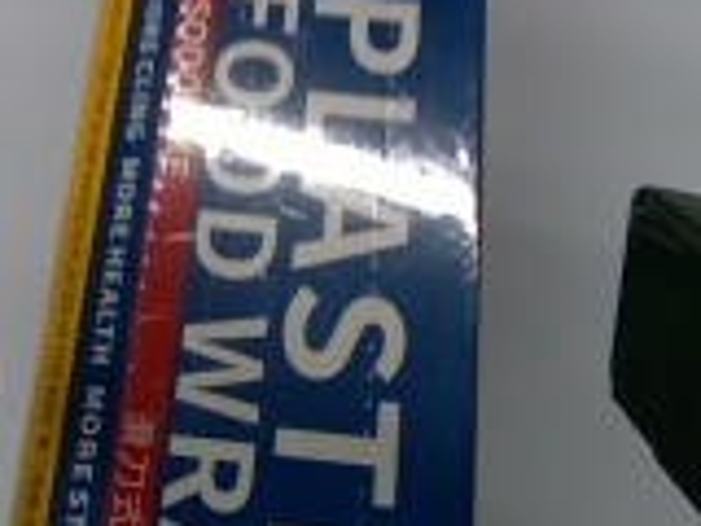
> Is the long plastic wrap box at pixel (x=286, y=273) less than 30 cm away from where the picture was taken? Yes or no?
yes
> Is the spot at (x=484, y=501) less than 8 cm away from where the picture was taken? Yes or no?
no
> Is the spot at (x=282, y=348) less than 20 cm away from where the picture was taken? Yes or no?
yes
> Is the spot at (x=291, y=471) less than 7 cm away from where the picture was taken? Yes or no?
no
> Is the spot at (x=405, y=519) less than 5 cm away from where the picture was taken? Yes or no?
no
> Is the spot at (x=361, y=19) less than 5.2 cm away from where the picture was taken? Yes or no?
no
